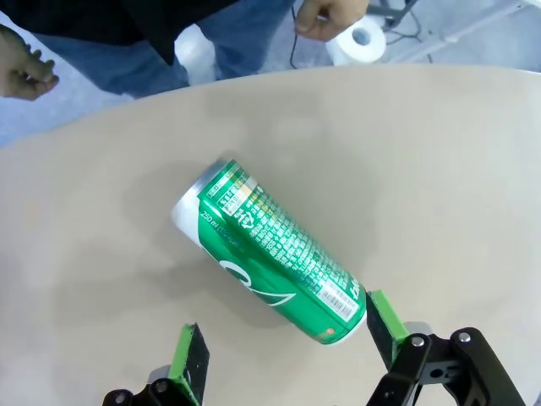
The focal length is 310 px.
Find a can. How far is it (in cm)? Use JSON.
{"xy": [226, 213], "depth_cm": 15.9}
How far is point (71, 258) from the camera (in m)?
0.185
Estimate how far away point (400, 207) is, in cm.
22.9
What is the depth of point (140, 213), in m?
0.191
